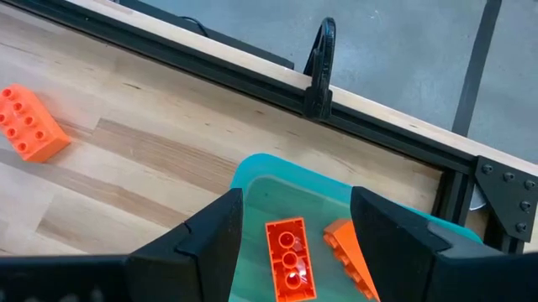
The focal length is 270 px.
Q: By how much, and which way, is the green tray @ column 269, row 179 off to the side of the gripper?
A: Left: 1.5 centimetres
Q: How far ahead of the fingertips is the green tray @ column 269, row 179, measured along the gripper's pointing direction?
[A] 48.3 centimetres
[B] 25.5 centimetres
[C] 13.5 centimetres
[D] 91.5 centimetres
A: C
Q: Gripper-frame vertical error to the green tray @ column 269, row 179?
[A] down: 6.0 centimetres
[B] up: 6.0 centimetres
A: A
